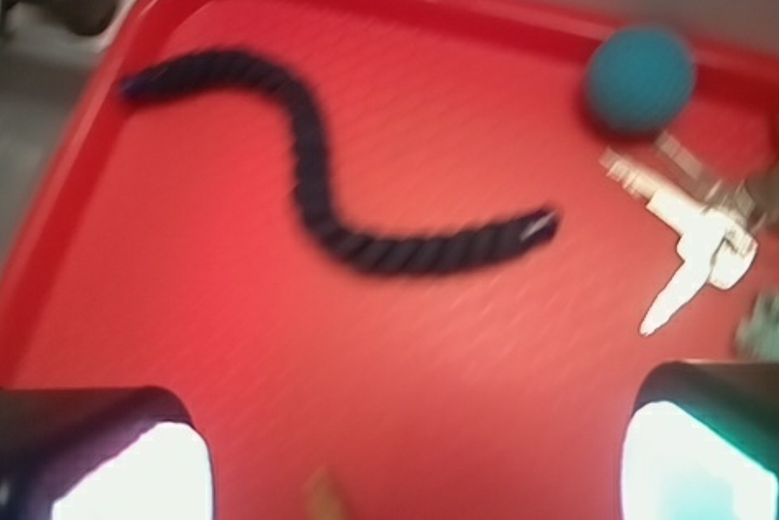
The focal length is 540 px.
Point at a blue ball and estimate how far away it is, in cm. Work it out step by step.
Location: (640, 73)
Opposite edges: (585, 79), (694, 79)
Size in the image = 694 − 585 = 109 px
Real size ≈ 4.0 cm
Distance from the camera = focal length × real size ÷ size in the image = 540 × 4.0 ÷ 109 = 19.8 cm
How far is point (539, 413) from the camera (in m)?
0.202
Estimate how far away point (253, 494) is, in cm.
20.6
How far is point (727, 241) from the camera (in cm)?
20.8
